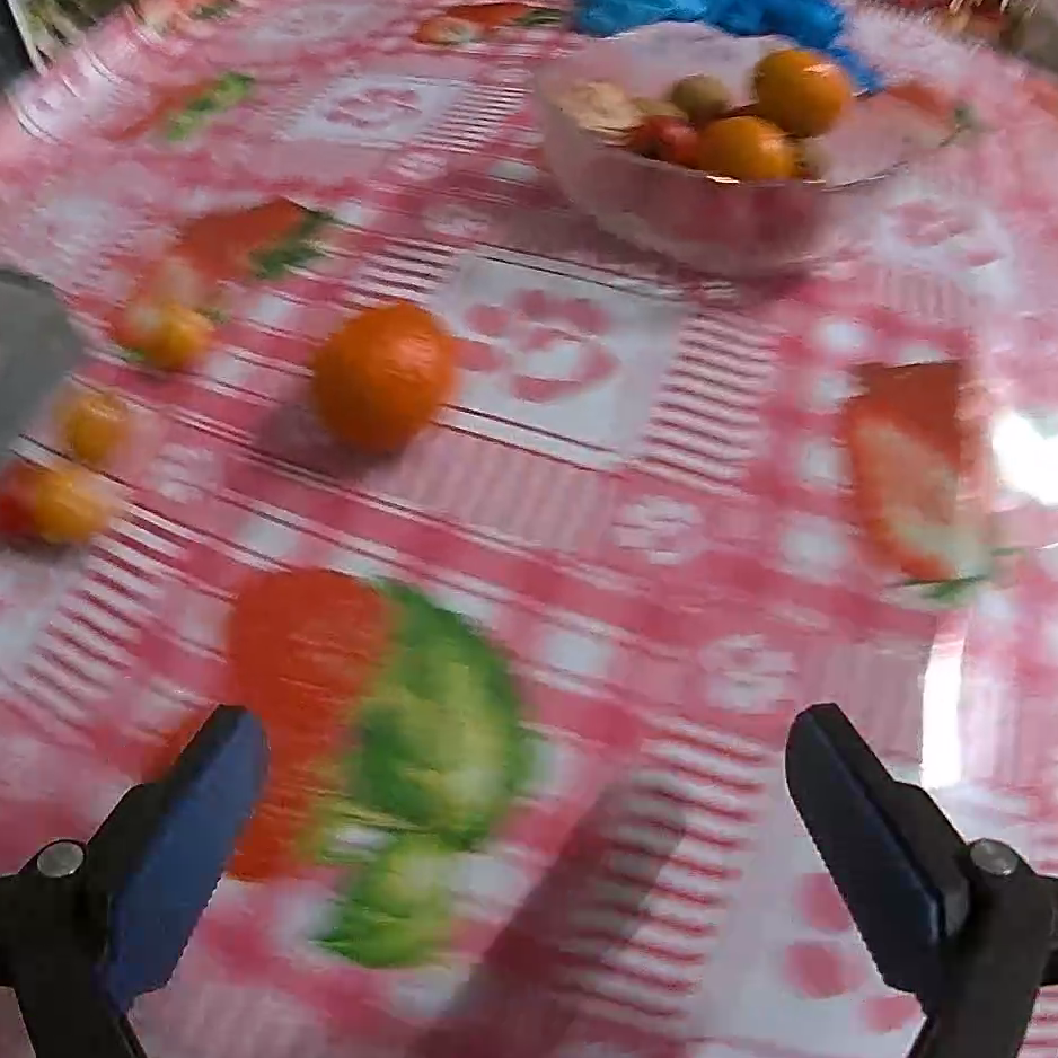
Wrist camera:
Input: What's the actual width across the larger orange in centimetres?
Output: around 3.9 cm
